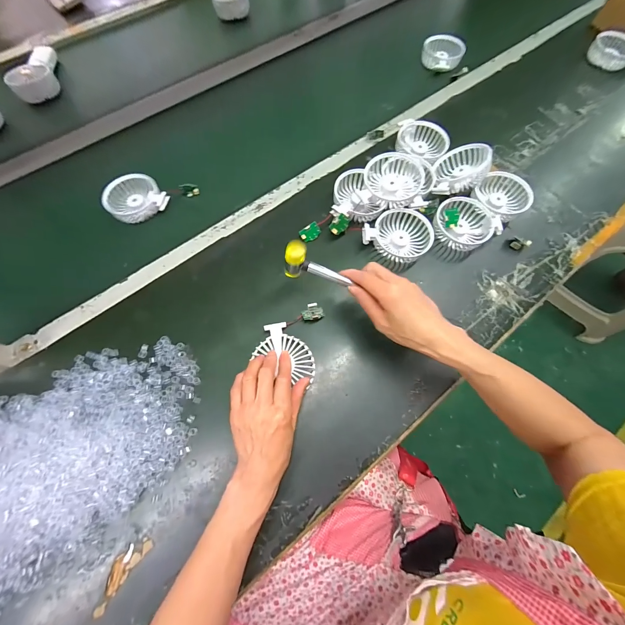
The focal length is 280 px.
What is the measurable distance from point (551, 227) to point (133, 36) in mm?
1109

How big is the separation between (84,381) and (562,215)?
810 millimetres

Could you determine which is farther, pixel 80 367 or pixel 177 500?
pixel 80 367

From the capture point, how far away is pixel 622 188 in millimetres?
531

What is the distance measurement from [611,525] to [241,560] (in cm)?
31.8

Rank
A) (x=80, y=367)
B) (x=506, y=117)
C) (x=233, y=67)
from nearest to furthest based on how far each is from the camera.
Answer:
(x=80, y=367), (x=506, y=117), (x=233, y=67)

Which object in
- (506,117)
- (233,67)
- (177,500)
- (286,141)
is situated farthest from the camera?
(286,141)

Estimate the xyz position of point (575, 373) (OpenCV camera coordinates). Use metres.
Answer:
(0.980, 0.226, 1.061)

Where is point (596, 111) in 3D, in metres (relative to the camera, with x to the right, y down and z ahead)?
(0.582, -0.413, 0.584)

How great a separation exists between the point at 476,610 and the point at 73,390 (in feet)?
1.54

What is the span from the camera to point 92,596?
30.7 cm

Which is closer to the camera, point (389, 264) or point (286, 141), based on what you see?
point (389, 264)

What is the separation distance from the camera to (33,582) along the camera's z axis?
12.16 inches

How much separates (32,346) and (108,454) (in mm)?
210

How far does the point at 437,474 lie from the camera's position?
3.190 ft

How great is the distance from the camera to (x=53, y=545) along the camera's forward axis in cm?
31.4

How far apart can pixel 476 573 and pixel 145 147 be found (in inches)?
36.27

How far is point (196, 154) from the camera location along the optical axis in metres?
0.76

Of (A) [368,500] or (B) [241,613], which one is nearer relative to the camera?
(B) [241,613]

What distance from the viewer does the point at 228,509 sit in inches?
11.71

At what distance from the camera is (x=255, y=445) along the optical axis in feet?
1.01

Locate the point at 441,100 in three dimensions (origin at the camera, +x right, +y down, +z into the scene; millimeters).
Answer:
(271, -444, 597)

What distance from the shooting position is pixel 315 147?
82.1 centimetres
